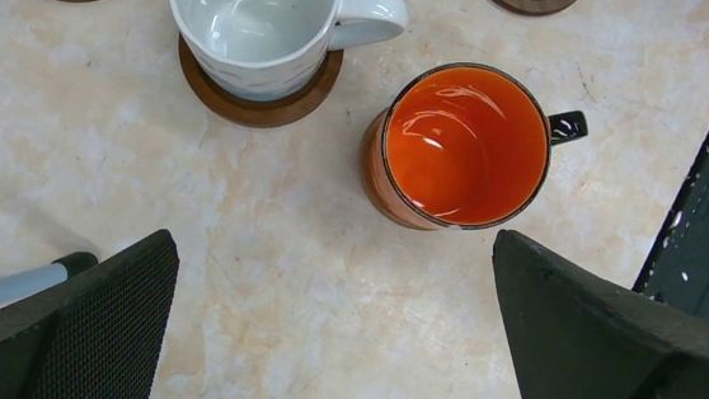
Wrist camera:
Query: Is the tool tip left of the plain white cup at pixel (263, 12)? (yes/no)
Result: no
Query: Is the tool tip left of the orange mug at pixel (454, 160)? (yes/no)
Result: yes
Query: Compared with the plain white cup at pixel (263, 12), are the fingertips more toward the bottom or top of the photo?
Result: bottom
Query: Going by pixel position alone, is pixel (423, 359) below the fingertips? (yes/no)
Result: yes
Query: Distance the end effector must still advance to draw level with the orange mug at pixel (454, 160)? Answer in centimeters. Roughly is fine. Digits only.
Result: 16
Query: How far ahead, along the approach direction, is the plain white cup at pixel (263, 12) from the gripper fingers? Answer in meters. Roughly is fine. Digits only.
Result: 0.24
